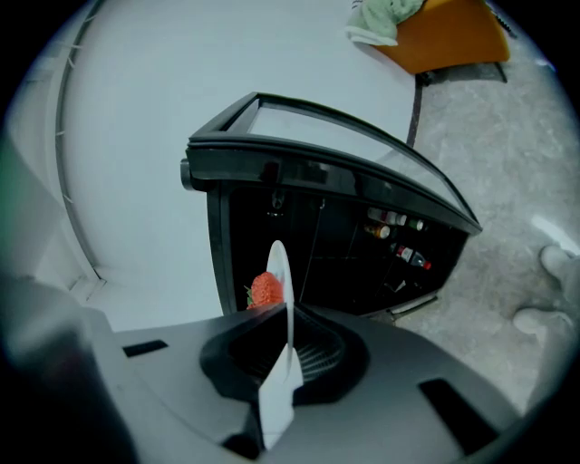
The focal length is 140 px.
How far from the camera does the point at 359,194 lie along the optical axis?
0.15 metres

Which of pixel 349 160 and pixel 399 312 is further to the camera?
pixel 399 312

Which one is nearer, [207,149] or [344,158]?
[207,149]

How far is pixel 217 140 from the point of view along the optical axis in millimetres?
100

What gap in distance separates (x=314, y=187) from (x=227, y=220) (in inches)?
5.13

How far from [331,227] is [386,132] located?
438 mm

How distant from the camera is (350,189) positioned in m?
0.15

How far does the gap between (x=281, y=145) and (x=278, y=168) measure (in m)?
0.02

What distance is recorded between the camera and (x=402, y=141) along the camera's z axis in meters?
0.41

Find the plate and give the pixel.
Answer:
[279,267]

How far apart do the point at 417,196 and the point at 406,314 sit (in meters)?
0.68

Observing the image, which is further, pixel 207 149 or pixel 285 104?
pixel 285 104

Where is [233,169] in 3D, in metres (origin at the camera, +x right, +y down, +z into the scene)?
(-0.056, -0.059, 0.120)

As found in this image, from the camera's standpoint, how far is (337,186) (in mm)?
143

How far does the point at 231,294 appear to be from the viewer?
0.794ft

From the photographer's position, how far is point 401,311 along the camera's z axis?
19.86 inches

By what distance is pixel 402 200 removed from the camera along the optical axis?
0.17 m

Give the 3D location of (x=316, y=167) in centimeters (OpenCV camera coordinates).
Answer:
(2.5, -6.3, 12.6)
